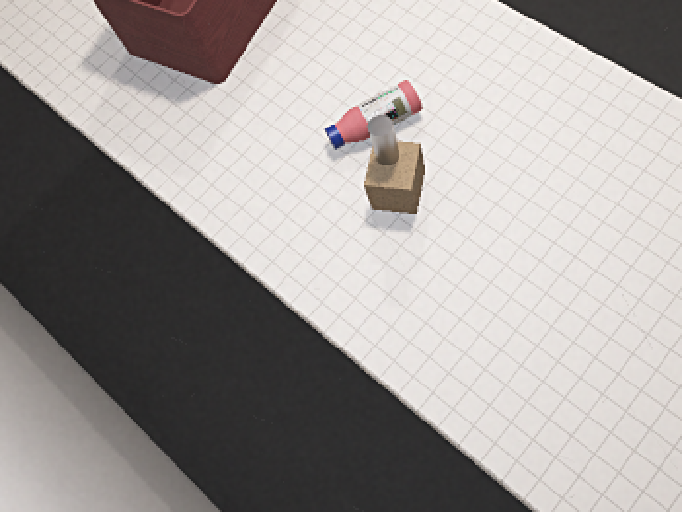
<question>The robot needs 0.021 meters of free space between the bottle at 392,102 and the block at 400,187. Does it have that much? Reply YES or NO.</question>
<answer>YES</answer>
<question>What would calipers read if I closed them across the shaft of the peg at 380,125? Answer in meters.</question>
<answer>0.028 meters</answer>
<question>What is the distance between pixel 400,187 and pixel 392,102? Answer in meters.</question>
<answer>0.136 meters</answer>
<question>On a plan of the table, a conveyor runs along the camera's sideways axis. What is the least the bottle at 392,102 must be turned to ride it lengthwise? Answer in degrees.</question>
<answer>27°</answer>
